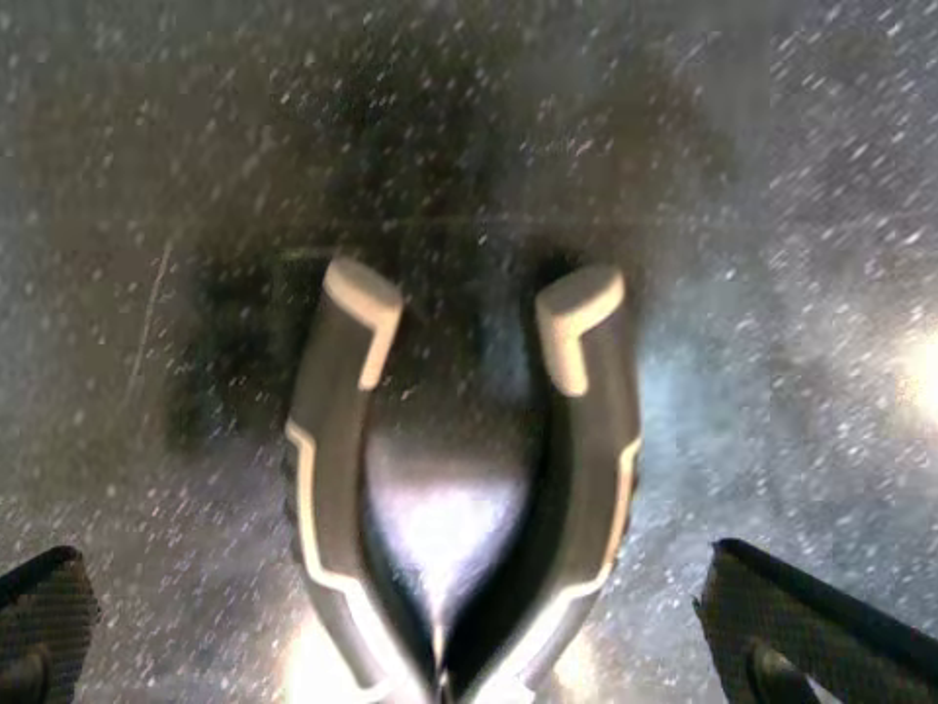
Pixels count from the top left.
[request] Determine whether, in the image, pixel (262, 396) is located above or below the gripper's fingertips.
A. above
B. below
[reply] A
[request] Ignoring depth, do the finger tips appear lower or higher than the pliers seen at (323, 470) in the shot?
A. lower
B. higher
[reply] A
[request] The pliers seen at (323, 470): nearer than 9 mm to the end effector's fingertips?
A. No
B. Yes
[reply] A
